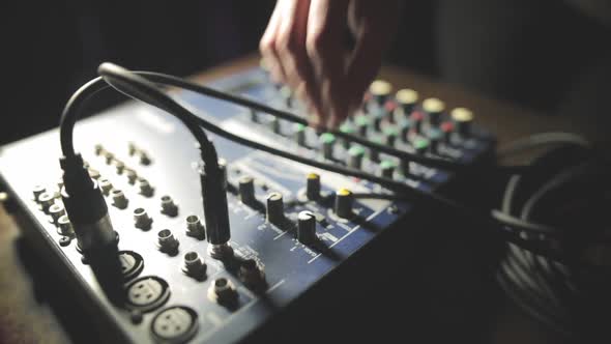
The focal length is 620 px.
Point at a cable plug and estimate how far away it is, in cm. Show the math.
Location: (92, 226)
Edges: (68, 158), (119, 304)
Span in the image = √((119 − 68)² + (304 − 158)²) = 155 px
True span ≈ 9.0 cm
Distance from the camera = focal length × true span ÷ span in the image = 620 × 9.0 ÷ 155 = 36.0 cm
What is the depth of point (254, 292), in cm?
36.1
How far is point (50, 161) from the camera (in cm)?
48.5
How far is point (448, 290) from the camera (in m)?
0.490
